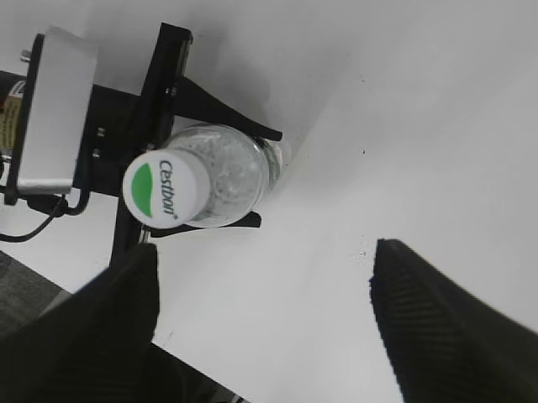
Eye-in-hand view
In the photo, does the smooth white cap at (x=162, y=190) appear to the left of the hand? yep
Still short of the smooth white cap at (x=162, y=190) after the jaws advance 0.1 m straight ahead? nope
